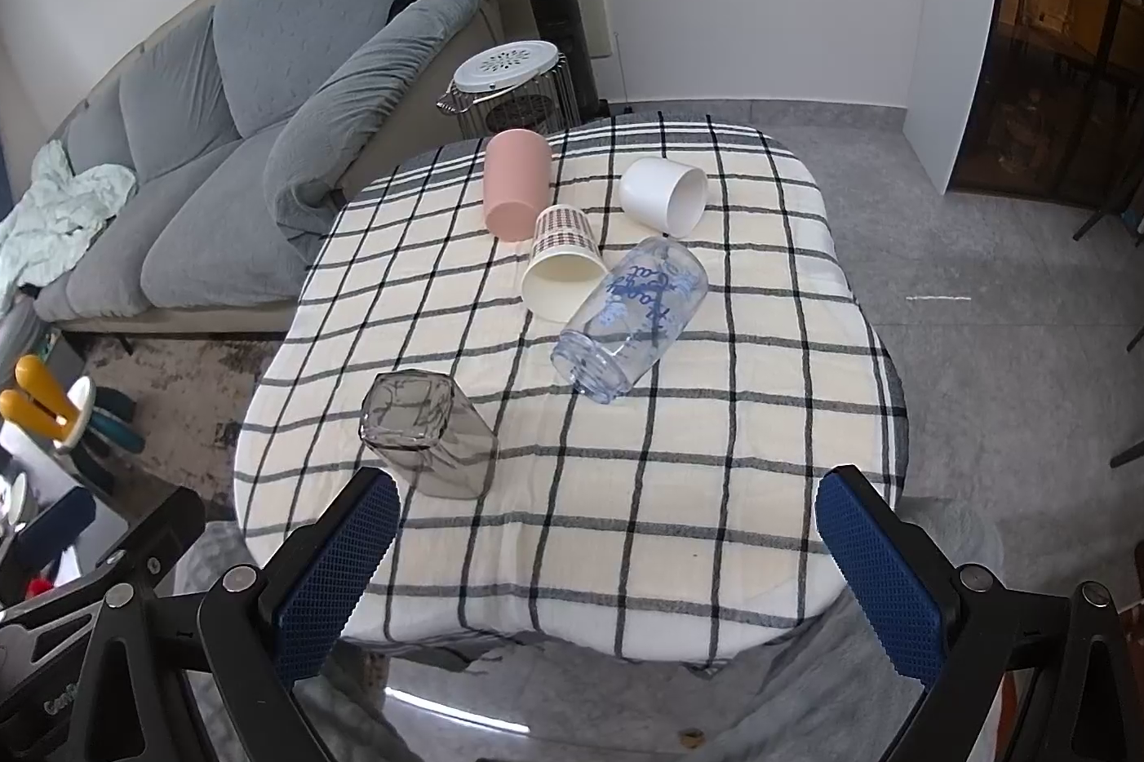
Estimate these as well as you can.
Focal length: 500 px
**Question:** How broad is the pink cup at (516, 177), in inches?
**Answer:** 2.6in

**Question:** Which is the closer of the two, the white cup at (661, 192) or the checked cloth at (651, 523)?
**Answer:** the checked cloth

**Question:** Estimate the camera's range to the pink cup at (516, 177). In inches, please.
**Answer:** 18.4in

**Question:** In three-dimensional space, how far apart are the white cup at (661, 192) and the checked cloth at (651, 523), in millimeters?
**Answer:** 270mm

